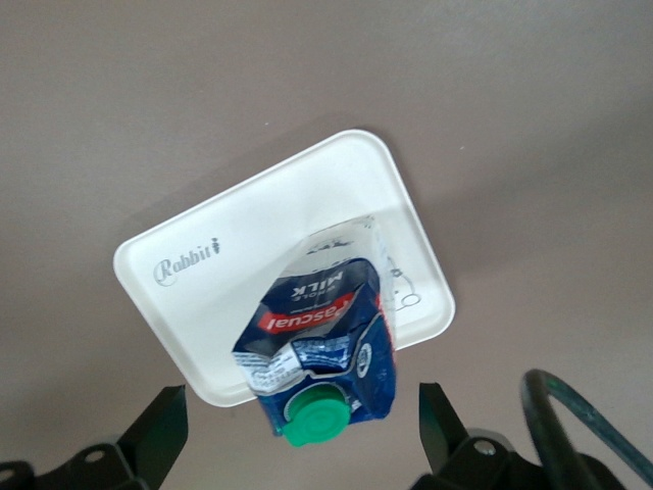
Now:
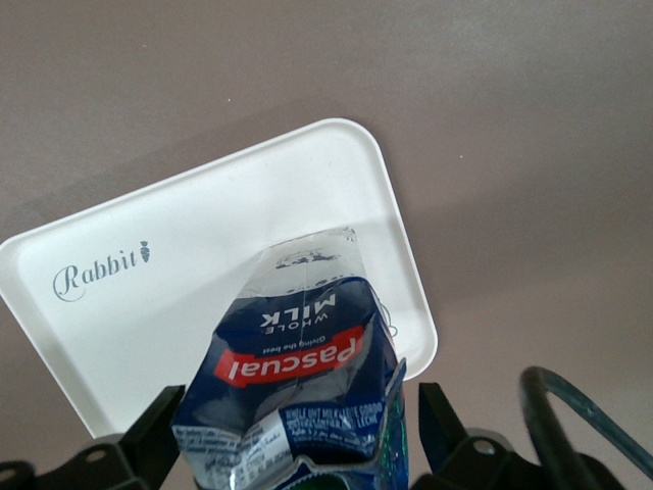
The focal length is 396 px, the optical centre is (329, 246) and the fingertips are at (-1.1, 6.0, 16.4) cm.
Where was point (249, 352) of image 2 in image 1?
[282, 313]
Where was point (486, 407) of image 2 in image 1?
[503, 361]
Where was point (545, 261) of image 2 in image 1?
[551, 232]
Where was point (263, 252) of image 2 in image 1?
[303, 240]
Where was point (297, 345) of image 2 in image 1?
[312, 307]
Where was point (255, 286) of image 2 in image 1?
[291, 268]
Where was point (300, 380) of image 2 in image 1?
[310, 328]
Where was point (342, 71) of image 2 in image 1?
[353, 90]
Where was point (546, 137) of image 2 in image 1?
[539, 124]
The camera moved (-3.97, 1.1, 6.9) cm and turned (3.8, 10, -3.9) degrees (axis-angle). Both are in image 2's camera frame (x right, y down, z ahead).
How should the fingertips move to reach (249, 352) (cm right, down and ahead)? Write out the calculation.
Match in image 1: (282, 313)
Lens distortion: small
Corrected for the turn = (282, 313) rotated by (-3.8, -10, 3.9) degrees = (203, 338)
Shift in x = 203 - 249 = -46 px
Pixels from centre = 203 - 329 = -126 px
Depth = (focal length × move right - pixels from centre × move ahead) / shift = (396 × (-3.97) - (-126) × 6.9) / (-46) = (-1572.12 - (-869.4)) / (-46) = -702.72 / (-46) = 15.3 cm
Right of the camera = (x - centre x) × depth / focal length = (249 - 329) × 15.3 / 396 = -3.1 cm
Down from the camera = (y - centre y) × depth / focal length = (352 - 246) × 15.3 / 396 = 4.1 cm
From the fingertips = (right, down, depth) - fingertips = (-3.1, 4.1, 15.3) - (-1.1, 6.0, 16.4) = (-2.0, -1.9, -1.1) cm
Would closing now pinch that exact spot? no
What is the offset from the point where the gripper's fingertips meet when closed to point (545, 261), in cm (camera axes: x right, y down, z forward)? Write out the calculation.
Match in image 1: (551, 232)
Lens distortion: small
Corrected for the turn = (551, 232) rotated by (-3.8, -10, 3.9) degrees = (467, 270)
Shift in x = 467 - 545 = -78 px
Pixels from centre = 467 - 329 = 138 px
Depth = (focal length × move right - pixels from centre × move ahead) / shift = (396 × (-3.97) - 138 × 6.9) / (-78) = (-1572.12 - 952.2) / (-78) = -2524.32 / (-78) = 32.4 cm
Right of the camera ≈ 17.9 cm
Down from the camera ≈ 1.3 cm
From the fingertips = (right, down, depth) - fingertips = (17.9, 1.3, 32.4) - (-1.1, 6.0, 16.4) = (19.0, -4.7, 16.0) cm
Would closing now pinch that exact spot? no
